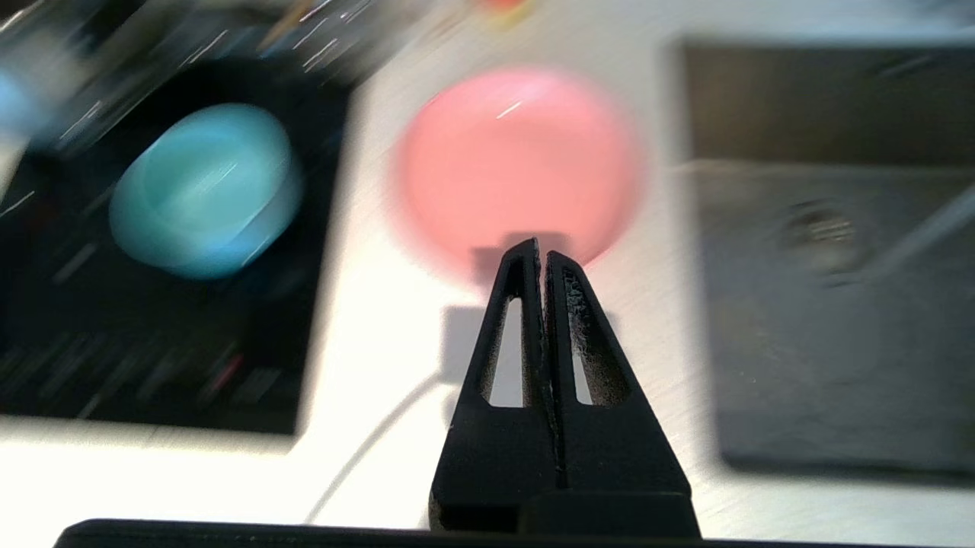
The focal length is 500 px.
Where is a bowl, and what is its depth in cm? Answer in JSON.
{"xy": [202, 191], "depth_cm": 38.0}
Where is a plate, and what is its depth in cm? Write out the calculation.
Position in the image: (518, 160)
Edge pixels: (392, 198), (637, 145)
Size in the image = √((637 − 392)² + (198 − 145)²) = 251 px
Real size ≈ 21.8 cm
Depth = focal length × real size ÷ size in the image = 500 × 21.8 ÷ 251 = 43.4 cm
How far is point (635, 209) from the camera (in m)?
0.412
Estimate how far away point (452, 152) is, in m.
0.433
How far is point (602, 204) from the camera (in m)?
0.407
